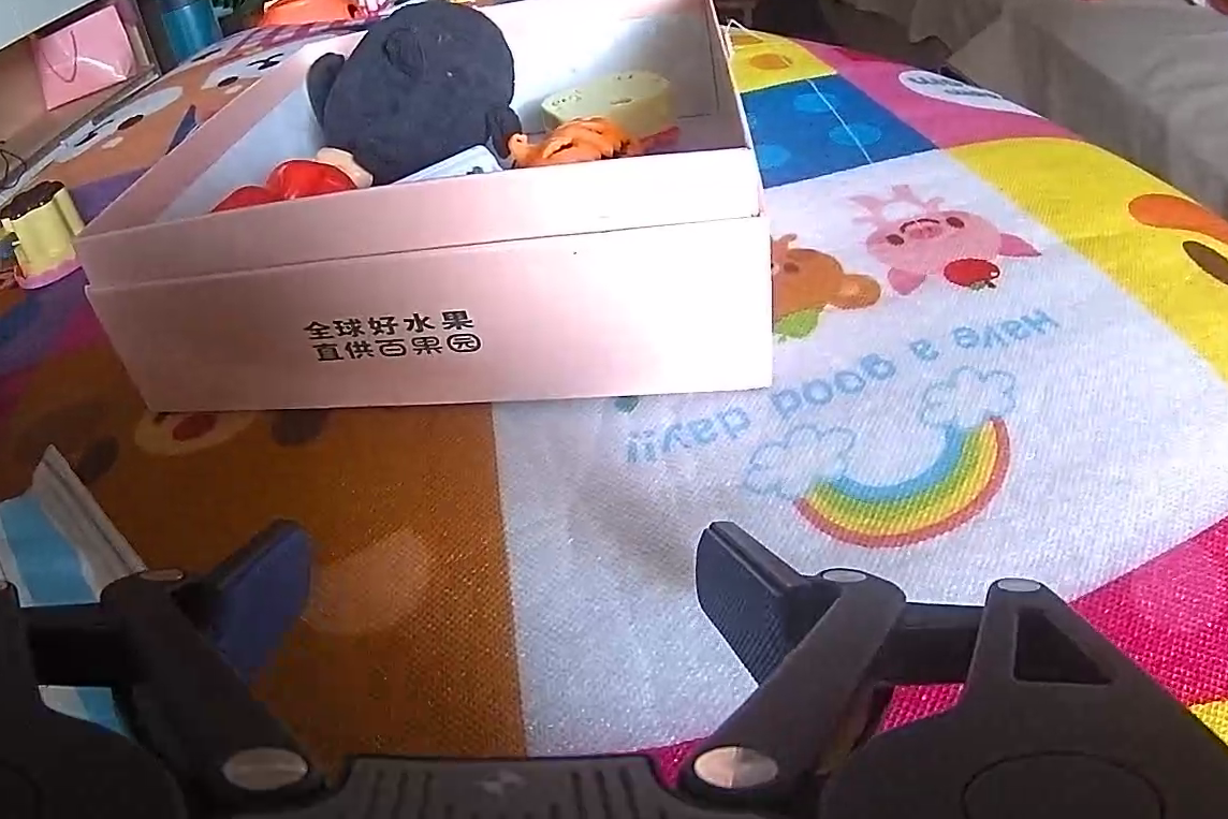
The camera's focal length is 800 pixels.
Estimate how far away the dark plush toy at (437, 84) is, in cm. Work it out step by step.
Actual span ~ 8.4 cm
Endpoints: (315, 114), (513, 67)
Apparent span = sqrt((513 - 315)**2 + (114 - 67)**2) = 204 px
Depth = focal length * actual span / apparent span = 800 * 8.4 / 204 = 32.9 cm
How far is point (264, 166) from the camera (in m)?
0.322
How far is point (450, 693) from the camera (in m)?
0.152
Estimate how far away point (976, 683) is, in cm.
6.3
